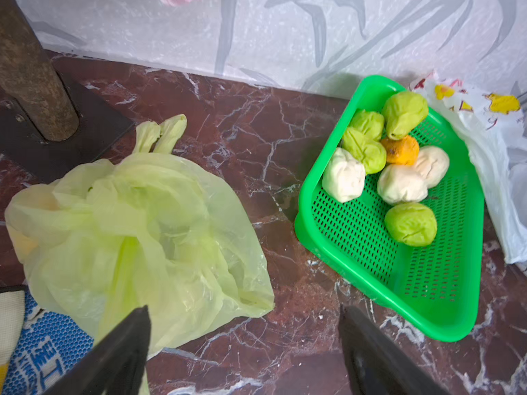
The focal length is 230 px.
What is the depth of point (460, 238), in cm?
35.5
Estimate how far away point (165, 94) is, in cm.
41.5
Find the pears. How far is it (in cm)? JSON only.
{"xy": [410, 225], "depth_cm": 37.3}
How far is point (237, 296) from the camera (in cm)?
26.4
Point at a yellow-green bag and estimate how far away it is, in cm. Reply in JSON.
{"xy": [138, 226], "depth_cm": 14.2}
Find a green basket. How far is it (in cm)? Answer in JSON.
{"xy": [432, 269], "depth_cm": 35.7}
